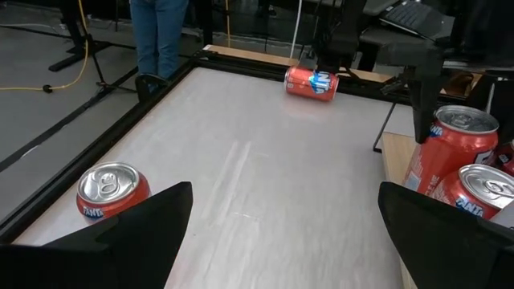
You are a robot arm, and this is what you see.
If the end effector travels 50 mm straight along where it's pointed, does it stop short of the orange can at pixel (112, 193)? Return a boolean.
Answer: true
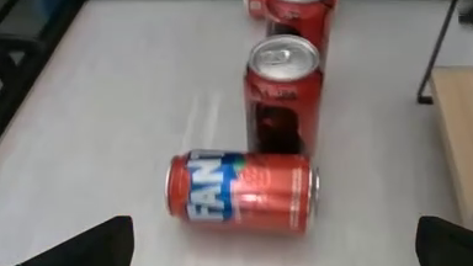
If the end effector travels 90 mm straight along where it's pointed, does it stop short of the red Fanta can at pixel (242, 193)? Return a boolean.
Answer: true
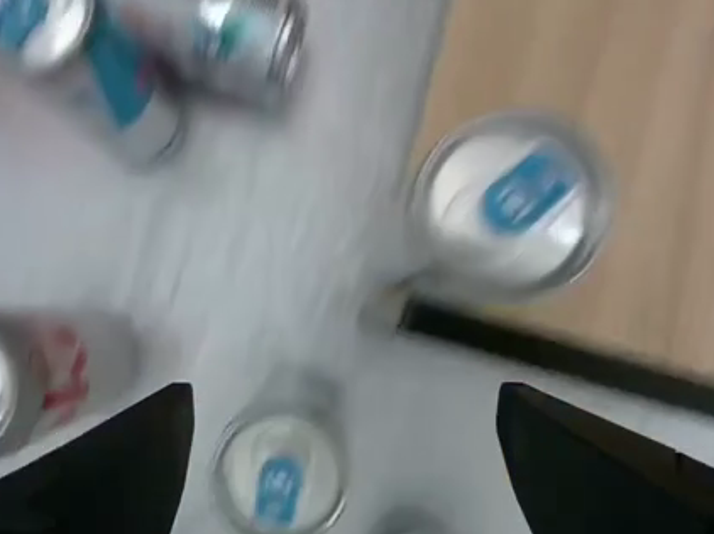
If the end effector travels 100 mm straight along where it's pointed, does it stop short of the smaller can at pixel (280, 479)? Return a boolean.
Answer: false
